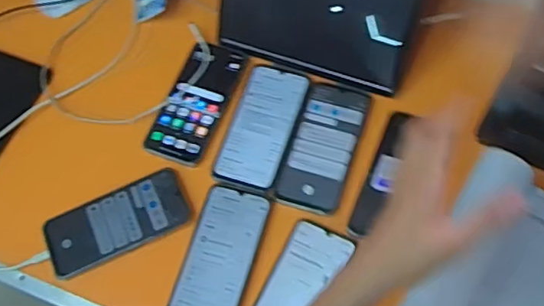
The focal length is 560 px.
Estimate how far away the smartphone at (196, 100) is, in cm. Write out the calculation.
Opposite edges: (223, 47), (168, 158)
True size across the line of sight ~ 16.0 cm
Size in pixels = sqrt((223 - 168)**2 + (158 - 47)**2) = 124 px
Depth = focal length * true size / size in pixels = 560 * 16.0 / 124 = 72.3 cm
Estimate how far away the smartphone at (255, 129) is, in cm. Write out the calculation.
Opposite edges: (283, 70), (239, 184)
True size across the line of sight ~ 15.4 cm
Size in pixels = sqrt((283 - 239)**2 + (184 - 70)**2) = 122 px
Depth = focal length * true size / size in pixels = 560 * 15.4 / 122 = 70.7 cm
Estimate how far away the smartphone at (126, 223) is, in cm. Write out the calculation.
Opposite edges: (48, 254), (185, 193)
True size across the line of sight ~ 17.9 cm
Size in pixels = sqrt((185 - 48)**2 + (254 - 193)**2) = 150 px
Depth = focal length * true size / size in pixels = 560 * 17.9 / 150 = 66.8 cm
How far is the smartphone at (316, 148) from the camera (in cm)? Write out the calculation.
Opposite edges: (340, 86), (301, 208)
True size across the line of sight ~ 15.7 cm
Size in pixels = sqrt((340 - 301)**2 + (208 - 86)**2) = 128 px
Depth = focal length * true size / size in pixels = 560 * 15.7 / 128 = 68.7 cm
